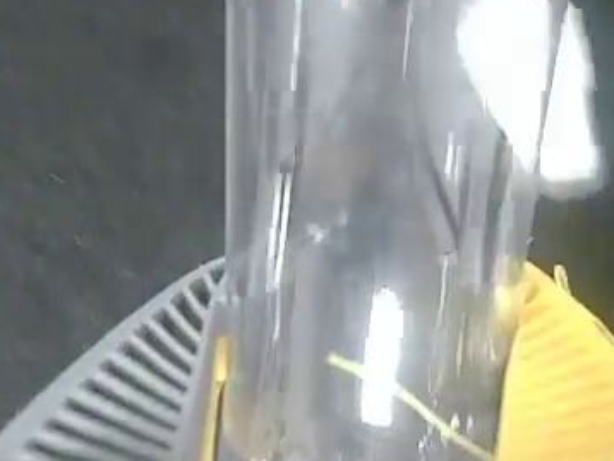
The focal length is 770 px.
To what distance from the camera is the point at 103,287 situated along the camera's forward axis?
0.727 feet

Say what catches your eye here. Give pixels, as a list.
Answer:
- clear bottle (376, 175)

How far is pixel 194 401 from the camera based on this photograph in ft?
0.41

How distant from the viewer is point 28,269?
222 mm

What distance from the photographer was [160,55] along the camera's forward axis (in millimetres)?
192

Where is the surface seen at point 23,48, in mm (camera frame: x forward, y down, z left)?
(196, -45, 70)

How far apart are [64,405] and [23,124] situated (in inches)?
4.31

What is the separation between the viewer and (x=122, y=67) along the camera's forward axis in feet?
0.64

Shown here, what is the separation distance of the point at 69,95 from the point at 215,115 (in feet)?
0.12

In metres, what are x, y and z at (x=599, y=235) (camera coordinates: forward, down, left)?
(0.202, 0.002, -0.078)

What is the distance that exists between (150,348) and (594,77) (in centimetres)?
12.4

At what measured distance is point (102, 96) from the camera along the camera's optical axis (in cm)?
19.8

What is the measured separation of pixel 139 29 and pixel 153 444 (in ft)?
0.36

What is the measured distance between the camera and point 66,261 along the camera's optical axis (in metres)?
0.22

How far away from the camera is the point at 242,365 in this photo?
0.444 feet
